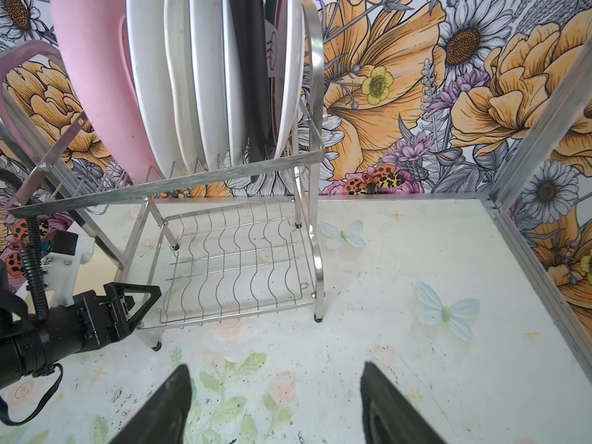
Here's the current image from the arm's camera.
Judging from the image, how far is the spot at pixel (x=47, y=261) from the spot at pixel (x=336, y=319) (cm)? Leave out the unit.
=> 44.0
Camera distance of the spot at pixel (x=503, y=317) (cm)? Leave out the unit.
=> 45.9
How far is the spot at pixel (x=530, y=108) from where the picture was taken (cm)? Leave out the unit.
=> 55.4
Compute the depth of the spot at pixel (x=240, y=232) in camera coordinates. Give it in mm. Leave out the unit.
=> 617
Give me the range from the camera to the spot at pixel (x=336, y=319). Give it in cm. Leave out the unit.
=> 46.3
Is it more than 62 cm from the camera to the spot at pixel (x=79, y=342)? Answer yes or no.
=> No.
